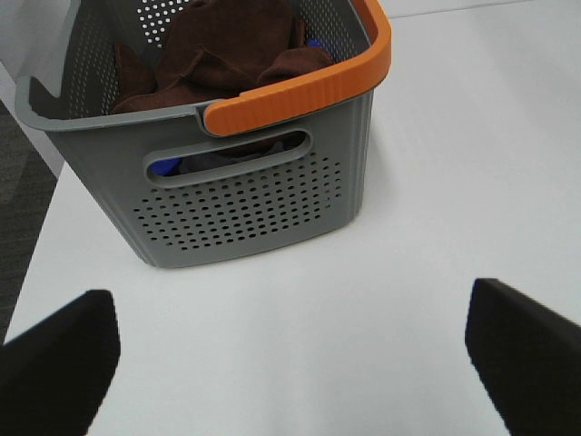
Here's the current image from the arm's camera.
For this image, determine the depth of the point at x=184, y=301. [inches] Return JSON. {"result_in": 16}
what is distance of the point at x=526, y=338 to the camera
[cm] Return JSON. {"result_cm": 10}
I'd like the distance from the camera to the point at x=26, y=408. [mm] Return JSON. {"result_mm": 81}
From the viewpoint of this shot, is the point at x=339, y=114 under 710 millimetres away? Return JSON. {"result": true}
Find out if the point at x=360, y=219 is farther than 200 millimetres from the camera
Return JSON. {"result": true}
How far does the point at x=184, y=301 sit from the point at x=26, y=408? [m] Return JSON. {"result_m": 0.34}
